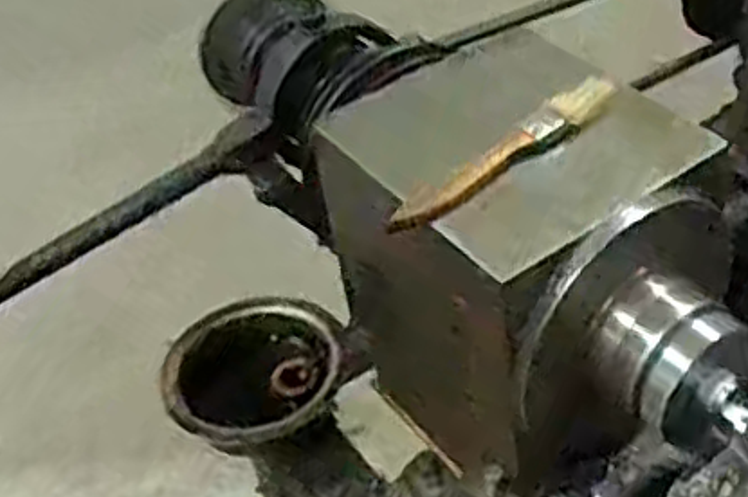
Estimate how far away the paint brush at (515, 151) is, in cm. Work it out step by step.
Opposite edges: (399, 232), (611, 80)
Physical size parallel to the image plane ≈ 13.5 cm
Size in the image = √((611 - 399)² + (232 - 80)²) = 261 px
Focal length ≈ 1040 px
Distance from the camera = focal length · physical size / size in the image = 1040 · 13.5 / 261 = 53.8 cm
